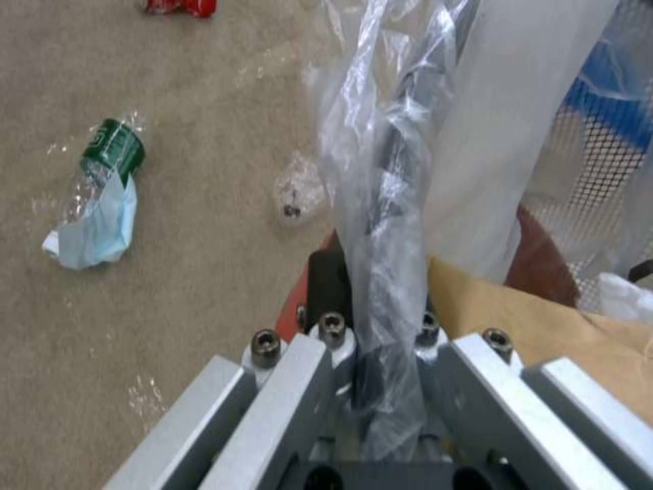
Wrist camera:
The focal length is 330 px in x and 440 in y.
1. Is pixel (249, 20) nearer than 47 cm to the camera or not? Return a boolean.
False
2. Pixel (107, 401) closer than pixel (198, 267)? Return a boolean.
True
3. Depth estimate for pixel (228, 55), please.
63.7 cm.
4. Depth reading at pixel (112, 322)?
41.4 cm.
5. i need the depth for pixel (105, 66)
54.4 cm.
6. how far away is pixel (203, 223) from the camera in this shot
49.8 cm.
